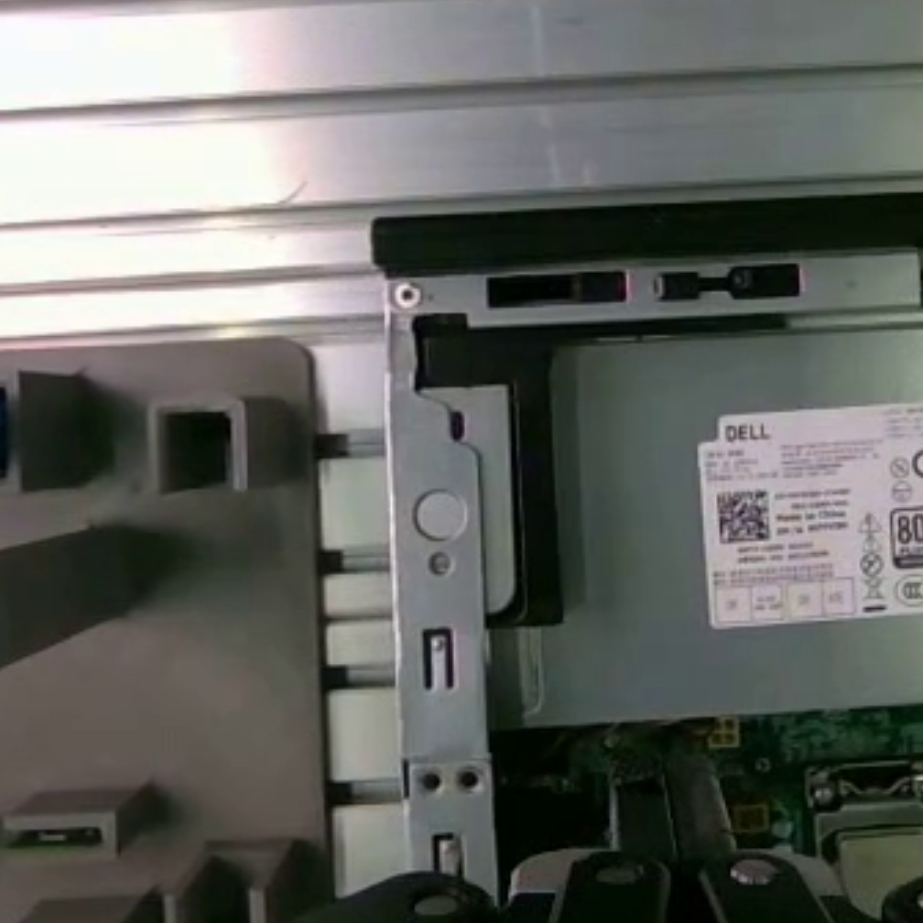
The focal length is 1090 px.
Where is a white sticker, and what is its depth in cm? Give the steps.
Pixel: (883, 509)
Endpoints: (883, 404), (899, 612)
Size in the image = sqrt((899 - 883)^2 + (612 - 404)^2) = 209 px
True size: about 4.2 cm
Distance = focal length * true size / size in the image = 1090 * 4.2 / 209 = 21.9 cm
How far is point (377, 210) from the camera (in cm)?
37.8
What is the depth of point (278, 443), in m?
0.355
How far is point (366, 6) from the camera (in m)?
0.380
